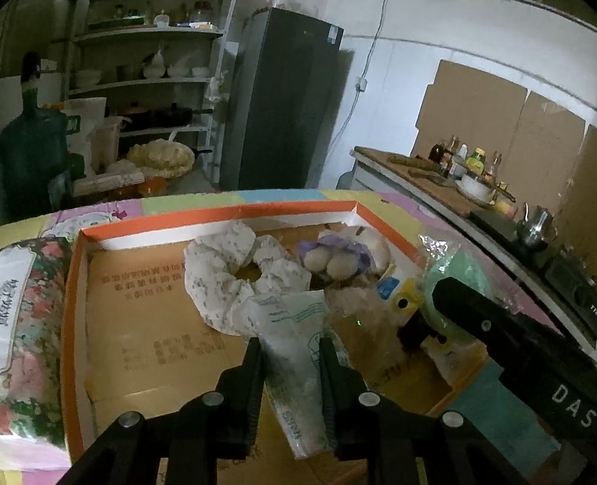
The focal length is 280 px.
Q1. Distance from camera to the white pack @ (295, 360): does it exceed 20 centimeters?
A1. no

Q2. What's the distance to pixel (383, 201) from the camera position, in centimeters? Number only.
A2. 45.8

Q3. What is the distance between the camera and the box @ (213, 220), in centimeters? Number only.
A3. 24.6

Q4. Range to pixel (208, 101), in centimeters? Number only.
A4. 168.1

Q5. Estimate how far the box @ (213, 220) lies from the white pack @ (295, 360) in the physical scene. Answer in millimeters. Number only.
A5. 175

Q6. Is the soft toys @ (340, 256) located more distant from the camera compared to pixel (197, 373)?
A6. yes

